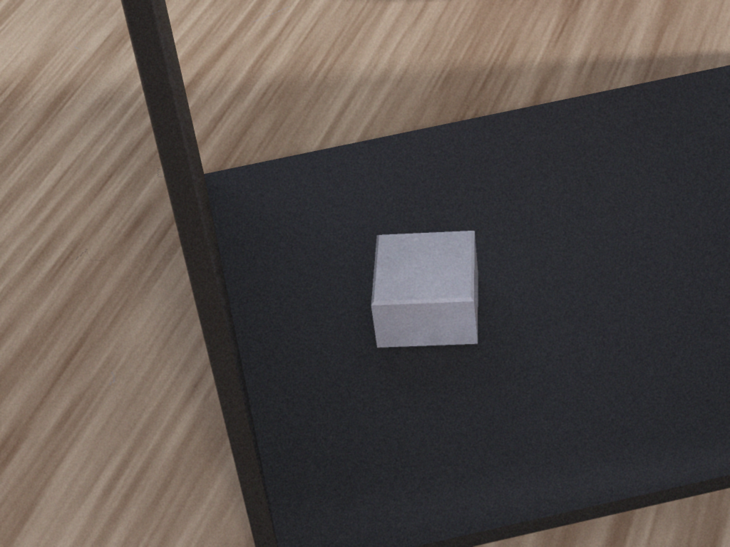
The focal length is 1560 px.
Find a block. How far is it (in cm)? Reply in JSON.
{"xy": [425, 289], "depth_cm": 43.1}
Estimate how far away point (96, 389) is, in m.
0.448
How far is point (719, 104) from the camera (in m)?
0.509
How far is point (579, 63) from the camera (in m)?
0.544
